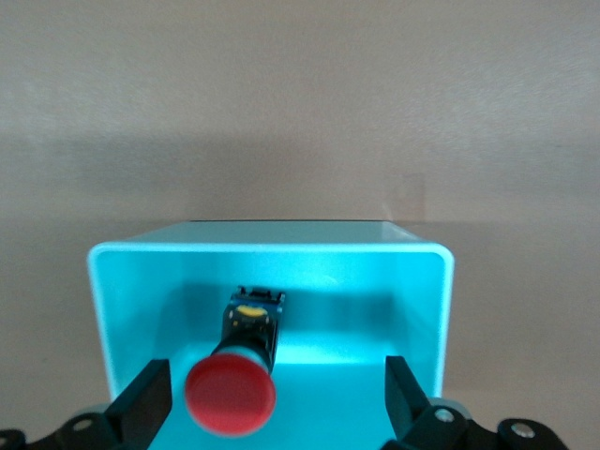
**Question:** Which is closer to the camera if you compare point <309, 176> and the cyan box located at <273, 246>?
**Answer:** cyan box located at <273, 246>

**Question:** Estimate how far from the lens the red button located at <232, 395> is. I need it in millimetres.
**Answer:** 152

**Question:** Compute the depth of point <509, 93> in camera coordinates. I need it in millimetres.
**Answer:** 193

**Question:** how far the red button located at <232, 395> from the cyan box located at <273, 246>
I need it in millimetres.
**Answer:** 65

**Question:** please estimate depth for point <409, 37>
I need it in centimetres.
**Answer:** 18.8

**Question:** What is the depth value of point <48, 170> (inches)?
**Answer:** 8.4

